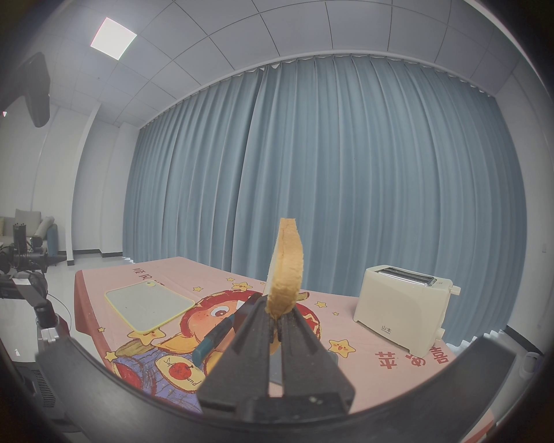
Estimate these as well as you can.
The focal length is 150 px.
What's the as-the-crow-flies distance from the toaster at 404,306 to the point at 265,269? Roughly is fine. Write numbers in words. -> one hundred three centimetres
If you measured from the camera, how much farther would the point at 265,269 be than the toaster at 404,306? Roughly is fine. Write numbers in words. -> ninety-three centimetres
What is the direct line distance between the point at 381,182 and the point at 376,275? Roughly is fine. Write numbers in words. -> eighty-four centimetres
